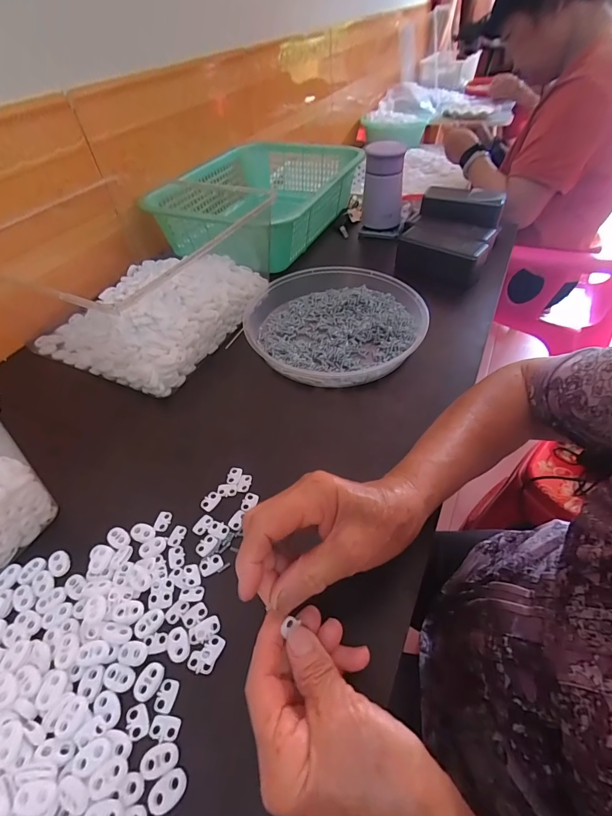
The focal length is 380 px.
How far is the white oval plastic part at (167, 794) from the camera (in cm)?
22.7
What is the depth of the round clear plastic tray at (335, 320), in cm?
51.4
